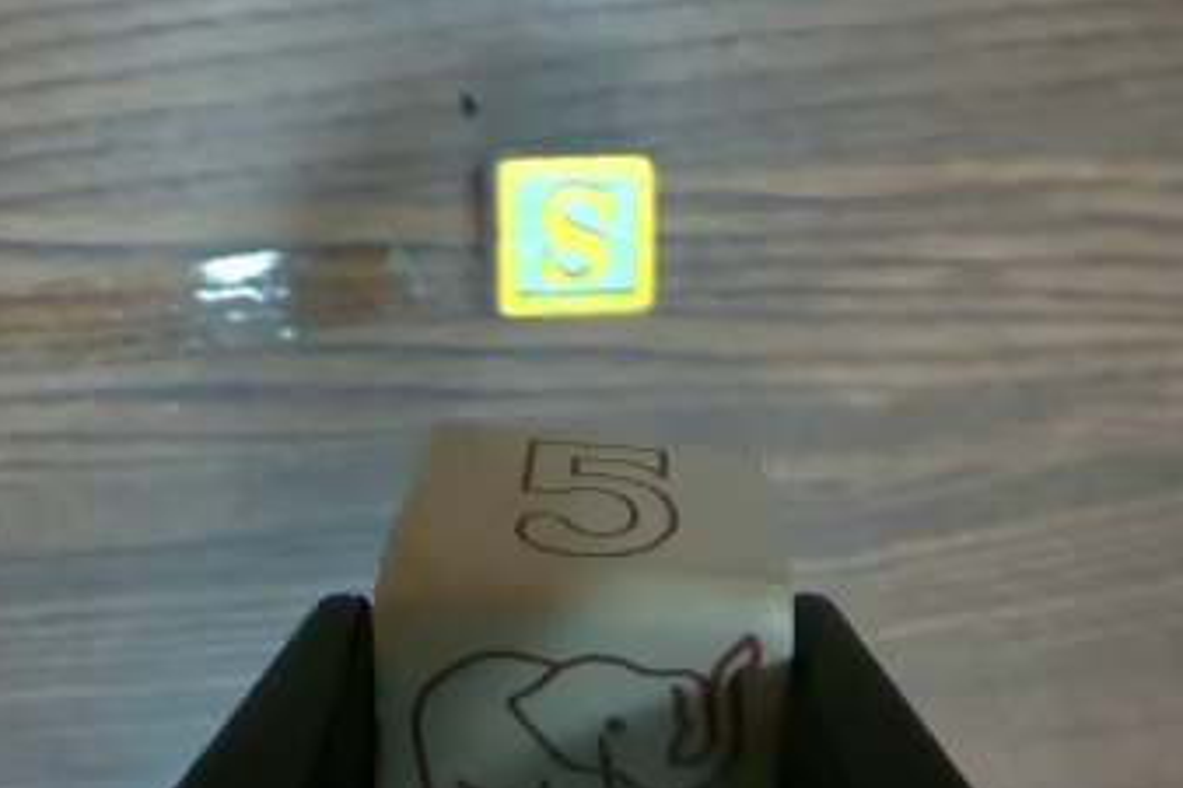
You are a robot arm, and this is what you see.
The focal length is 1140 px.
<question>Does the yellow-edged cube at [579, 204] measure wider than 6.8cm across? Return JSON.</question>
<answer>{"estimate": false}</answer>
